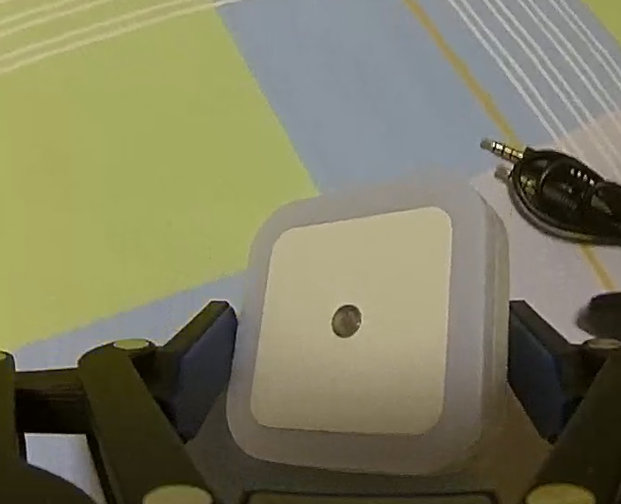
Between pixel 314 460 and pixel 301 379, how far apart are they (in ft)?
0.055

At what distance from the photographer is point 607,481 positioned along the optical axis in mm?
65

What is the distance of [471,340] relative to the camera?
0.376ft

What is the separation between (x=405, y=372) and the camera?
0.119m

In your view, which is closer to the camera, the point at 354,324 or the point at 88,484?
the point at 354,324

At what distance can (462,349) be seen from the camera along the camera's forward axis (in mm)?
115

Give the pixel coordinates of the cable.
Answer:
(612, 205)

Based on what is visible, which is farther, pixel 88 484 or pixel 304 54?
pixel 304 54

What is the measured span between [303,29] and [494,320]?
149mm

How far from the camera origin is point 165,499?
0.067m

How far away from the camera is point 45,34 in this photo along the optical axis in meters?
0.215

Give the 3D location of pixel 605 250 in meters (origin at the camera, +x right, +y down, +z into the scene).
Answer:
(0.098, 0.002, 0.205)

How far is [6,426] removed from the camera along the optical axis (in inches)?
3.04

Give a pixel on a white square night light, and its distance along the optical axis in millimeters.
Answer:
(358,333), 127 millimeters

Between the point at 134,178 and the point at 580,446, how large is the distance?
161 mm

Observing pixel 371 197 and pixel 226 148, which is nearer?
pixel 371 197

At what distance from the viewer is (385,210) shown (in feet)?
0.446

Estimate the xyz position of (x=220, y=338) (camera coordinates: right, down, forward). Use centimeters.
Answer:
(-1.9, 1.8, 13.6)

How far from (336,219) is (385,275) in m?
0.019
